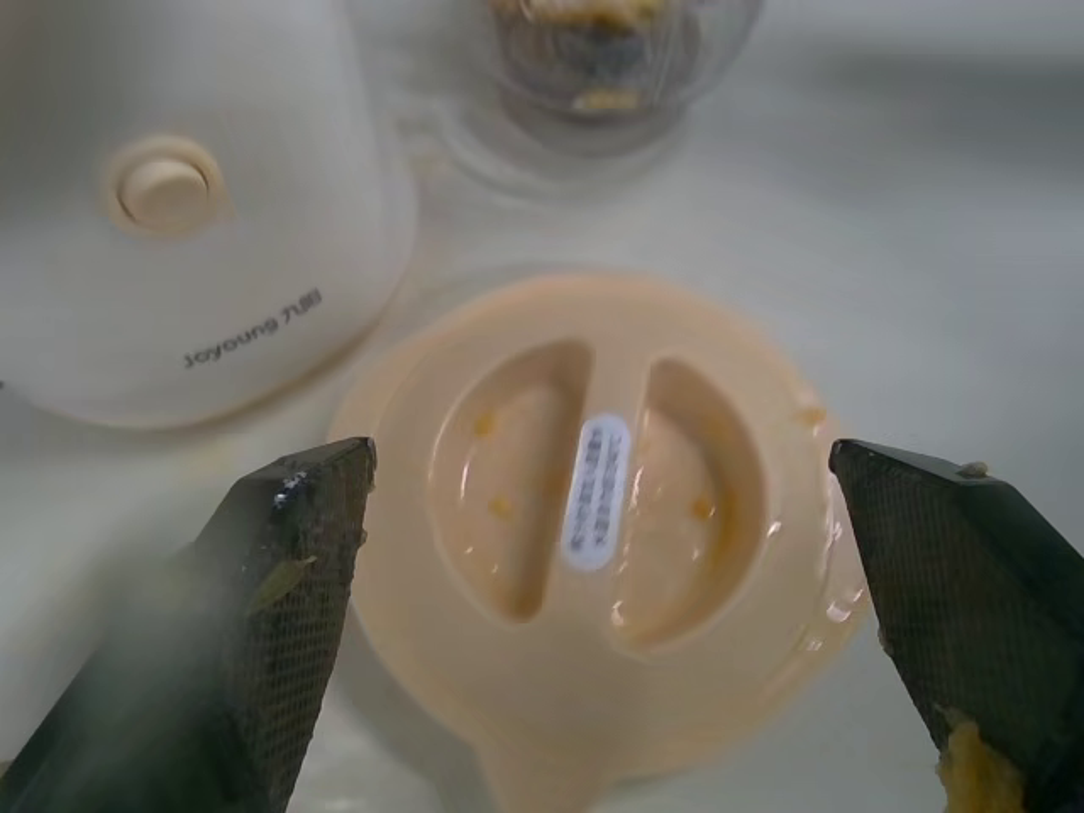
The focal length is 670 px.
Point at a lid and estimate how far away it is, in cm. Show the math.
Location: (603, 525)
Edge pixels: (482, 297), (711, 755)
Apparent size = √((711 - 482)² + (755 - 297)²) = 512 px
True size ≈ 12.4 cm
Distance from the camera = focal length · true size / apparent size = 670 · 12.4 / 512 = 16.2 cm
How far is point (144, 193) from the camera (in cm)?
12.4
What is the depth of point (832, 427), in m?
0.186
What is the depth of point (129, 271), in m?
0.136
